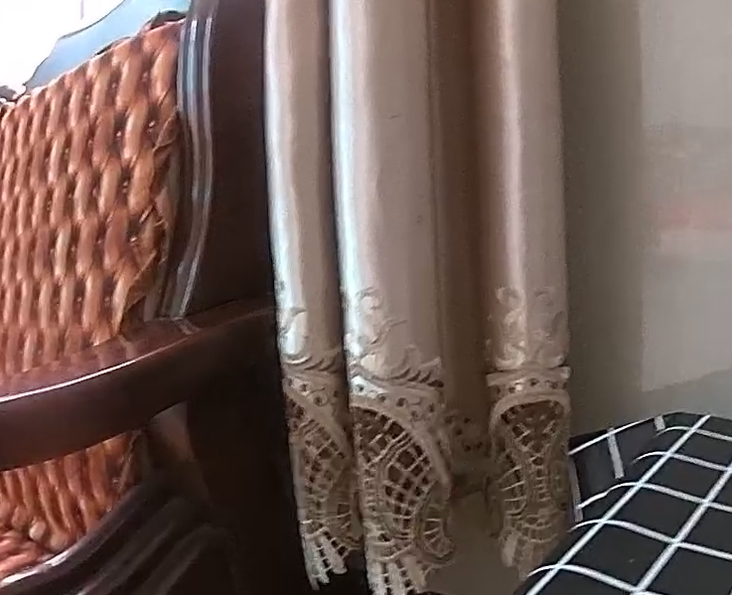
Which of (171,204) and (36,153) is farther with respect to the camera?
(36,153)

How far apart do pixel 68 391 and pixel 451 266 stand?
26.9cm

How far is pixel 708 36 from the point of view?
1.522ft

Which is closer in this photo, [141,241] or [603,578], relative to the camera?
[603,578]

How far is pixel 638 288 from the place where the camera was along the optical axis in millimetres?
528

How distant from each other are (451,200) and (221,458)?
270 millimetres

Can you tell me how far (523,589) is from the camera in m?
0.288

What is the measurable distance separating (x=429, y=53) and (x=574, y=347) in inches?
10.02

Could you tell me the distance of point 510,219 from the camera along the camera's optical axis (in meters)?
0.496

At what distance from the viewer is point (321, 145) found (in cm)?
48.5

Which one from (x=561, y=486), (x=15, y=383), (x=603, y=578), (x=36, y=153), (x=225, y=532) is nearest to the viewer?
(x=603, y=578)

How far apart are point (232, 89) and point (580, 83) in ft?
0.898

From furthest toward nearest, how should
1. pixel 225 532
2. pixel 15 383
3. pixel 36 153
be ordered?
pixel 36 153 → pixel 225 532 → pixel 15 383

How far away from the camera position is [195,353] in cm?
54.1

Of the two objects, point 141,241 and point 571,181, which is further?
point 141,241

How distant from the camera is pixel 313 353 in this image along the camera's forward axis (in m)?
0.507

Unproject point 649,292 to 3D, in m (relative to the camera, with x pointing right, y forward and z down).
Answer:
(0.207, 0.523, -0.008)

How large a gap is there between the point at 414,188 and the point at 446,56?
0.099 m

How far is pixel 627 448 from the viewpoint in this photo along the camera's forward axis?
1.595 feet

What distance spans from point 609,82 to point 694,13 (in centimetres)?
8.4

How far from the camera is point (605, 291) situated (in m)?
0.545

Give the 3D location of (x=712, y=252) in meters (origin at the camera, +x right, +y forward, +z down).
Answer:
(0.241, 0.487, -0.039)

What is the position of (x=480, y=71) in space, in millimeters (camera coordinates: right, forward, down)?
(71, 493, -158)
